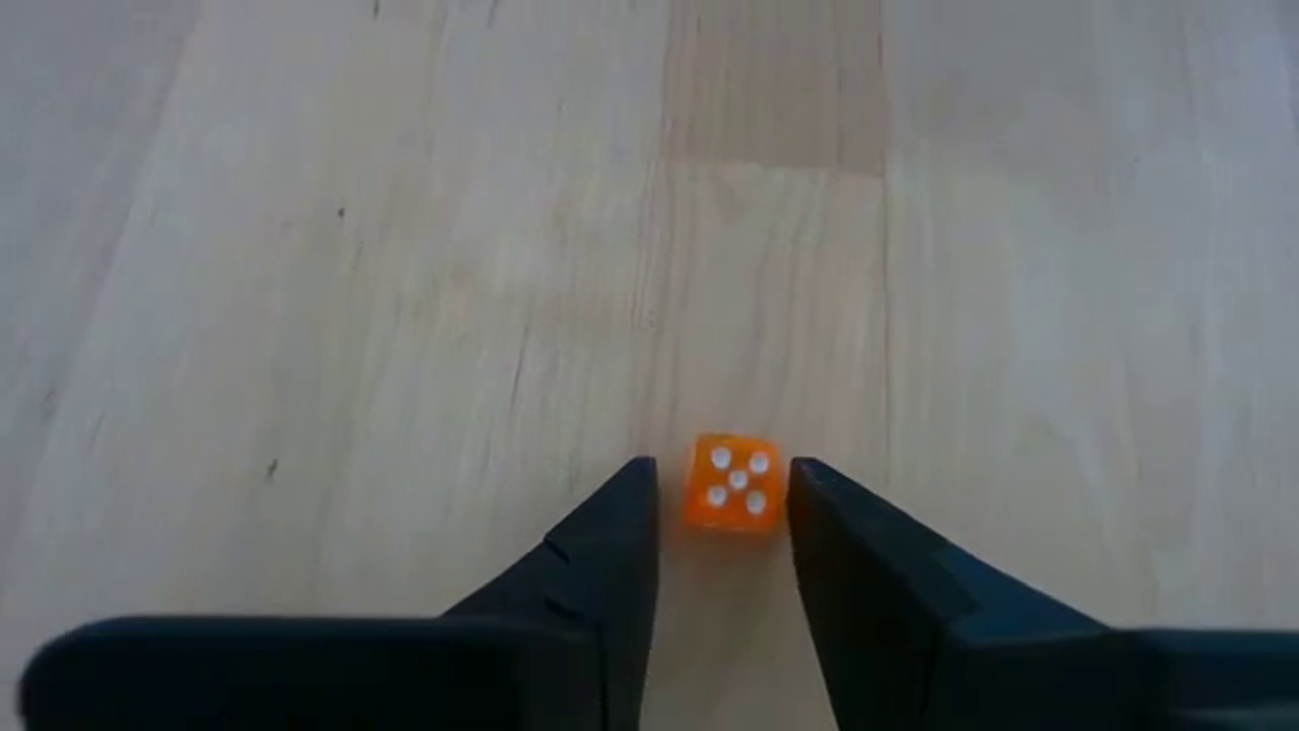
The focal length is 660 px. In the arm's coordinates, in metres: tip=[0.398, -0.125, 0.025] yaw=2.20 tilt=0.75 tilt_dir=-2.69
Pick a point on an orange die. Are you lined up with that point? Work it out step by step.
Orange die: pixel (737, 470)
Where the gripper would land if lowered straight down: (716, 488)
Offset right in the image ≈ 0.003 m
Offset up in the image ≈ 0.002 m
Image right, in the arm's axes = (cos(yaw), sin(yaw)) = (cos(2.20), sin(2.20)) = (-0.589, 0.808)
Image up, in the arm's axes = (-sin(yaw), cos(yaw)) = (-0.808, -0.589)
Move = offset right × image right + offset up × image up = 0.003 × (-0.589, 0.808) + 0.002 × (-0.808, -0.589) = (-0.003, 0.001) m
Goal = tip + move = (0.398, -0.125) + (-0.003, 0.001) = (0.395, -0.124) m
Distance to move = √((-0.003)² + 0.001²) = 0.003 m
Lined up (within 0.02 m)? 0.003 < 0.02, so yes
